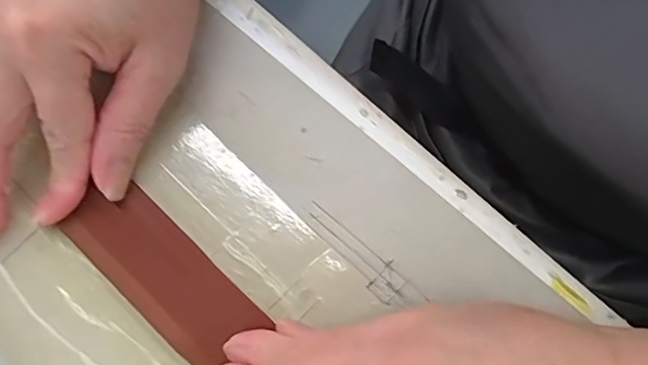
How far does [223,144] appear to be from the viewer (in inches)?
10.26

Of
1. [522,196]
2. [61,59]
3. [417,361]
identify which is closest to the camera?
[417,361]

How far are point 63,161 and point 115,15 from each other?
0.07 meters

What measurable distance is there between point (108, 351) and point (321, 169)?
121 millimetres

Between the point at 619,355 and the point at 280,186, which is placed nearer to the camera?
the point at 619,355

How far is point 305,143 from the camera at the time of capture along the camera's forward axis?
25.8 cm

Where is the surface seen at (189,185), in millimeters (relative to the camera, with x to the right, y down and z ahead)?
(-61, 2, 258)

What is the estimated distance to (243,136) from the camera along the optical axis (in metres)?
0.26

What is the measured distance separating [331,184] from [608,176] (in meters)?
0.12

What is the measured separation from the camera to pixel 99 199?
25.2 centimetres

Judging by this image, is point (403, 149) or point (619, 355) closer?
point (619, 355)

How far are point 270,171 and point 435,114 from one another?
16.7cm

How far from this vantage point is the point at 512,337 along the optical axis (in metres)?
0.18

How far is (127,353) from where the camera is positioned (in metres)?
0.24

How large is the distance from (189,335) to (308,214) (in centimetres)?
7.3

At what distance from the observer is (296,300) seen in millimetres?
240

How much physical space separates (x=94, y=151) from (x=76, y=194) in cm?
2.2

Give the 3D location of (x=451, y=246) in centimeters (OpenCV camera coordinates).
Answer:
(5.5, 2.8, 23.8)

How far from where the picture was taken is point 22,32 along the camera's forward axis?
0.692 ft

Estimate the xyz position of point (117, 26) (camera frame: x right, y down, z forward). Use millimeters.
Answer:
(-81, -61, 225)

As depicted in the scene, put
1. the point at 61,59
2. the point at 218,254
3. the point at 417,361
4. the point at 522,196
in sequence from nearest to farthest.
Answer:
the point at 417,361 → the point at 61,59 → the point at 218,254 → the point at 522,196

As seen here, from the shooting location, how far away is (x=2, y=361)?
238mm

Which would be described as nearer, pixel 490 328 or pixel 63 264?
pixel 490 328
